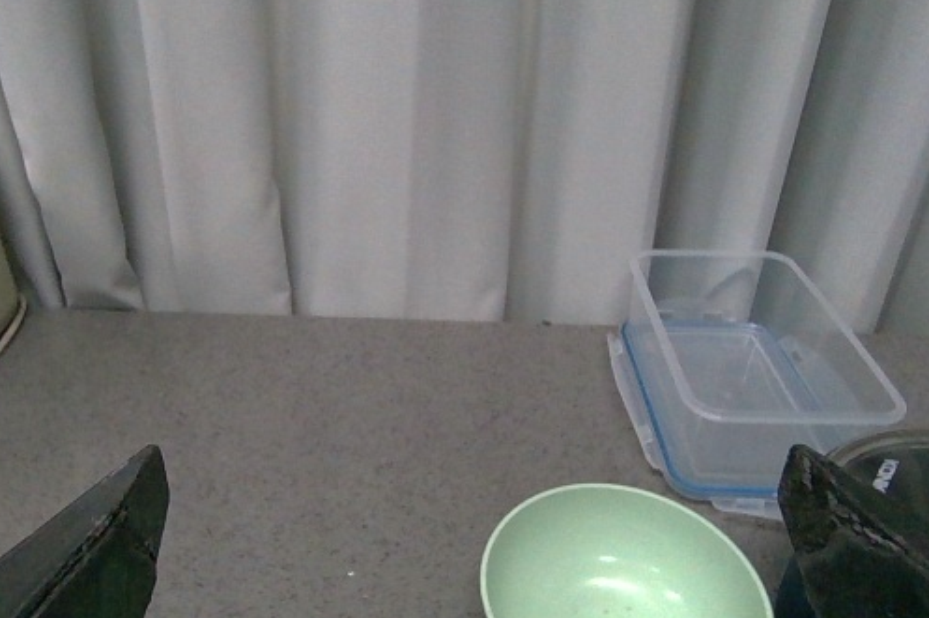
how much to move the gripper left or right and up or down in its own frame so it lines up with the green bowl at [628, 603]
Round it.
Right 12 cm; down 28 cm.
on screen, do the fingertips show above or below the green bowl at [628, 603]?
Above.
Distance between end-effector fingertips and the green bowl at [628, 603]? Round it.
36 cm.
